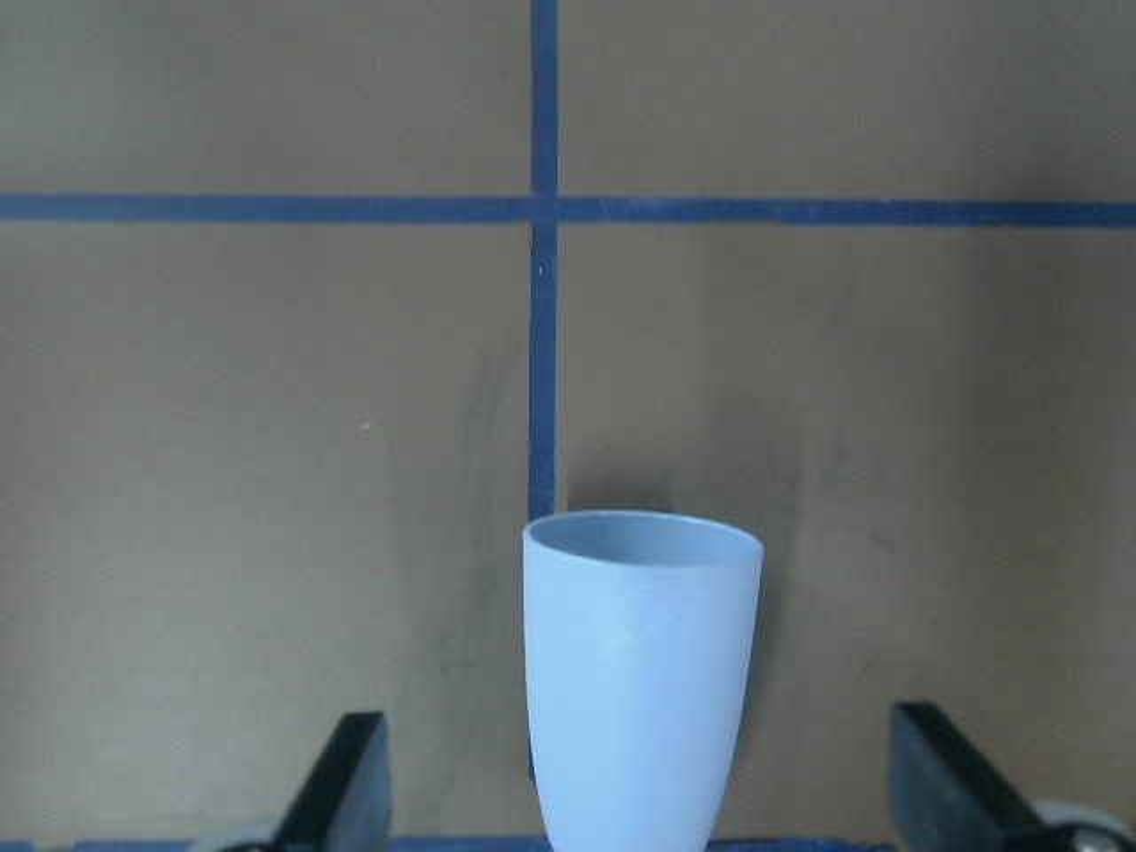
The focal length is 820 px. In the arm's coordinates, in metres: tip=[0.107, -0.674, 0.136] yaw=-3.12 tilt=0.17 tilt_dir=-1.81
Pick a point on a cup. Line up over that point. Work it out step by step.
Cup: pixel (639, 702)
Going straight down, the gripper lands at: (603, 644)
Gap right in the image ≈ 0.011 m
Gap up in the image ≈ -0.017 m
Image right, in the arm's axes = (cos(yaw), sin(yaw)) = (cos(-3.12), sin(-3.12)) = (-1.000, -0.022)
Image up, in the arm's axes = (-sin(yaw), cos(yaw)) = (0.022, -1.000)
Move = gap right × image right + gap up × image up = 0.011 × (-1.000, -0.022) + (-0.017) × (0.022, -1.000) = (-0.011, 0.017) m
Goal = tip + move = (0.107, -0.674) + (-0.011, 0.017) = (0.096, -0.657) m
Distance to move = √((-0.011)² + 0.017²) = 0.02025 m
Lined up already (within 0.02 m)? 0.02025 ≥ 0.02, so no
